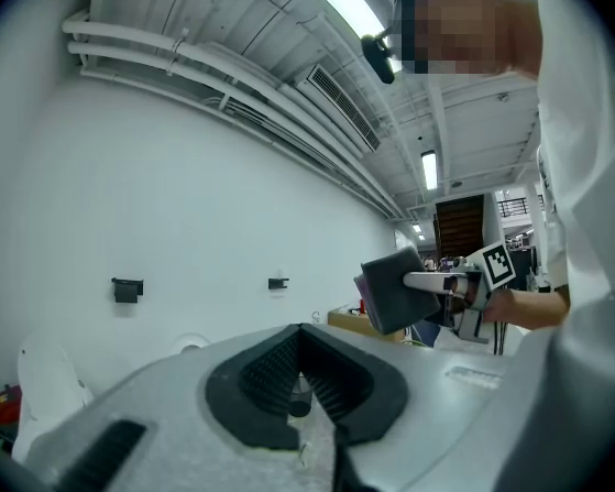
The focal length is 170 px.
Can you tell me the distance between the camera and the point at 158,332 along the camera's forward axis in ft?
2.453

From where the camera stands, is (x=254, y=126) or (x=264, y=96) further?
(x=254, y=126)

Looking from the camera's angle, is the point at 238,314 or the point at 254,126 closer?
the point at 238,314

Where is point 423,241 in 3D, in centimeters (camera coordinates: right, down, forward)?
(353.3, -12.6, 458.5)

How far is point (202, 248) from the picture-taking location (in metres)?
1.049

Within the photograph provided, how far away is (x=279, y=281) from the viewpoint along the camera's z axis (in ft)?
4.805

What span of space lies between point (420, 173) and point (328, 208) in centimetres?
190.2

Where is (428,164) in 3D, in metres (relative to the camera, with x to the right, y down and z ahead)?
(1.662, -1.094, 1.877)

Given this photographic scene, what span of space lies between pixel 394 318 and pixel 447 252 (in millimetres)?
5295

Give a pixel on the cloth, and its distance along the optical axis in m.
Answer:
(399, 291), 0.253 m

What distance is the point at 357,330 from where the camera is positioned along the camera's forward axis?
5.478 feet

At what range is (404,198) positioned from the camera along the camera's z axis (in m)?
3.527

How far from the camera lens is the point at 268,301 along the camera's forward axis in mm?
1405

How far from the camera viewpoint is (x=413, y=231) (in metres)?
4.677

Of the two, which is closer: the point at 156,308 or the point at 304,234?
the point at 156,308

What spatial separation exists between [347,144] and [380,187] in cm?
117.7

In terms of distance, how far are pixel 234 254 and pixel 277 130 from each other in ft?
4.390

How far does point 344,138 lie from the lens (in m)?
1.670
